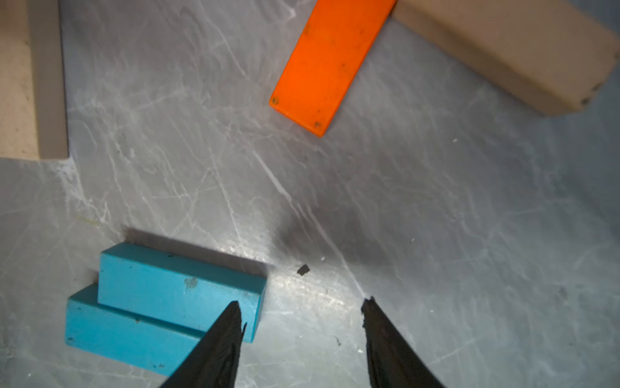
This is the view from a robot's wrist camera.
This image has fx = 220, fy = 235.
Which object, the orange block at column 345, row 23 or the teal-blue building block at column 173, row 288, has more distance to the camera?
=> The teal-blue building block.
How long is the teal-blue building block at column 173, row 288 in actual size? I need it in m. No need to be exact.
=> 0.09 meters.
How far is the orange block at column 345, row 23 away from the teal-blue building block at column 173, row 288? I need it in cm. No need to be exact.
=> 15 centimeters.
